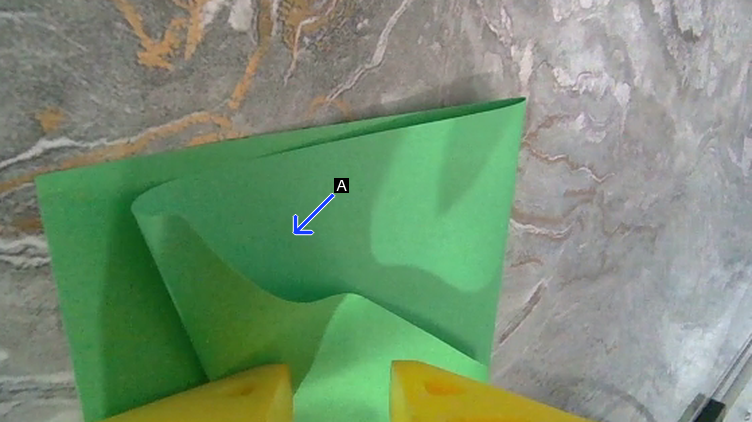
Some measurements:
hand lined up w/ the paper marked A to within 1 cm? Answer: no
